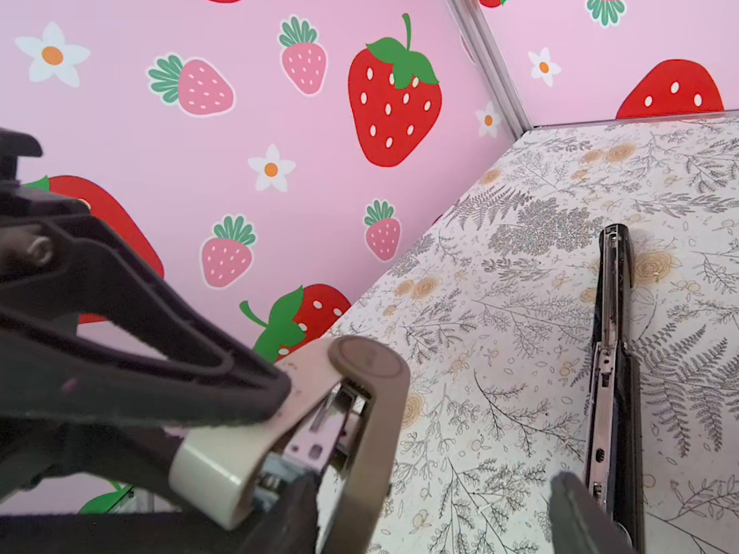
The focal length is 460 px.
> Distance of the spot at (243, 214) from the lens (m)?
It's roughly 0.665 meters from the lens.
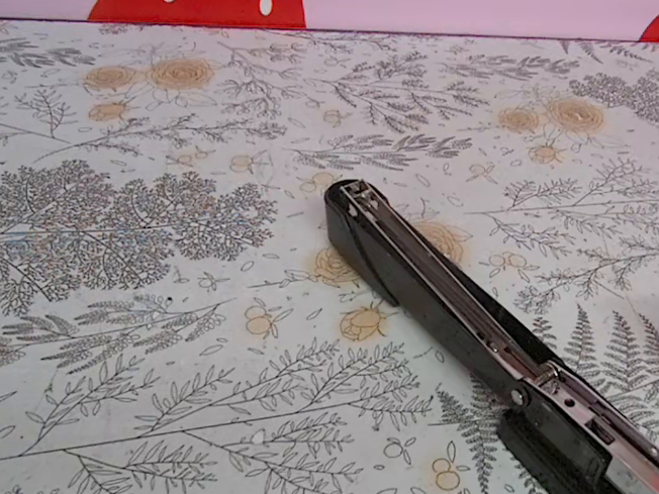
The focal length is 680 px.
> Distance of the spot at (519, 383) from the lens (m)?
It's roughly 0.251 meters from the lens.
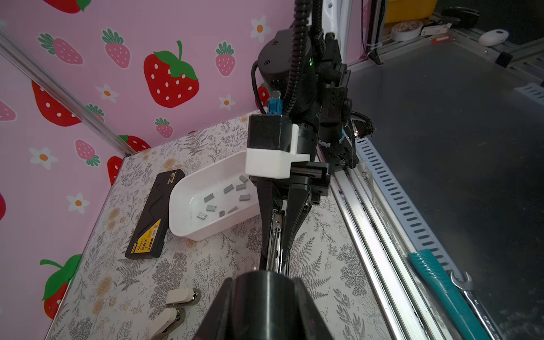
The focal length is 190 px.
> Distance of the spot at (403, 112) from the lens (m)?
It's roughly 0.502 meters from the lens.
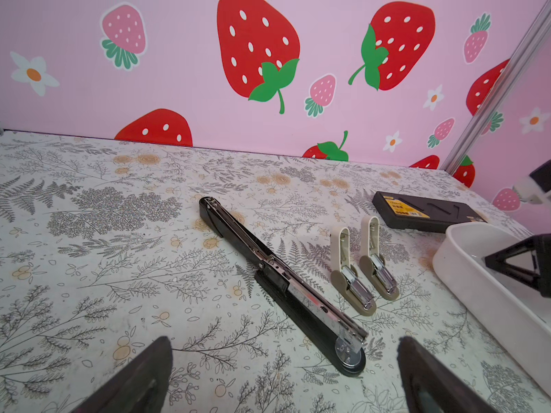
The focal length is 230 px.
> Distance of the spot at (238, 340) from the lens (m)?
It's roughly 0.234 meters from the lens.
